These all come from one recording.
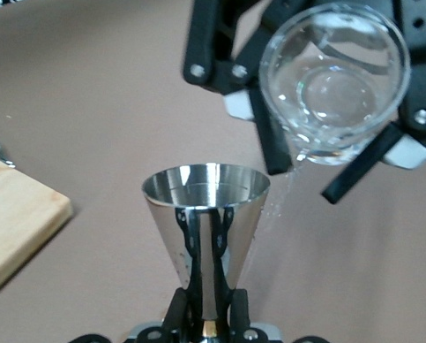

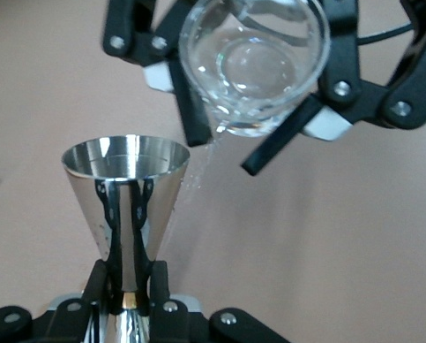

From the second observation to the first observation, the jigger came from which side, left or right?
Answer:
left
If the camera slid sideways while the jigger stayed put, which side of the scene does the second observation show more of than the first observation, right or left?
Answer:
right
